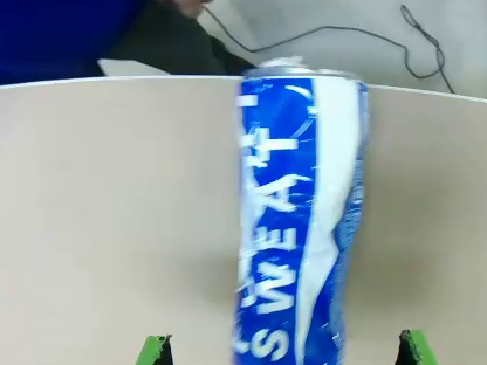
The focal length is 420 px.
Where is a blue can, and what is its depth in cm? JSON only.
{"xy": [303, 129], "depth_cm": 14.5}
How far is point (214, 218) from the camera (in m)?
0.207
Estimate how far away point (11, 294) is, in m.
0.237
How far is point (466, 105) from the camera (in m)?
0.180
